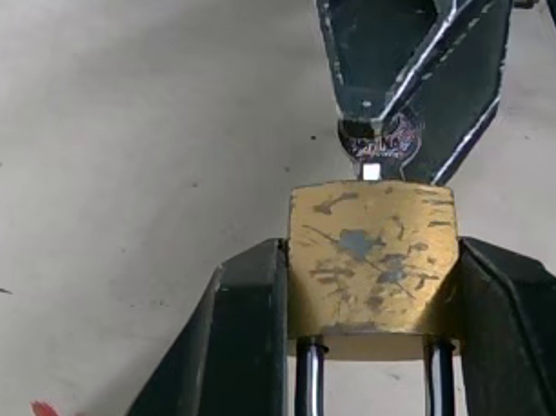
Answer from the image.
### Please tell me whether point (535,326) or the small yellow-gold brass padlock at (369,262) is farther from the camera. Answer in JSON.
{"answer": "small yellow-gold brass padlock at (369,262)"}

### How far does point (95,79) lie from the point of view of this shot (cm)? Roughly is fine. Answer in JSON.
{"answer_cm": 21}

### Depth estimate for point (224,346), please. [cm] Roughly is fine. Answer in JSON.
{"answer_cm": 7}

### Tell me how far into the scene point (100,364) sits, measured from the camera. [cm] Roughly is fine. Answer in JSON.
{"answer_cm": 16}

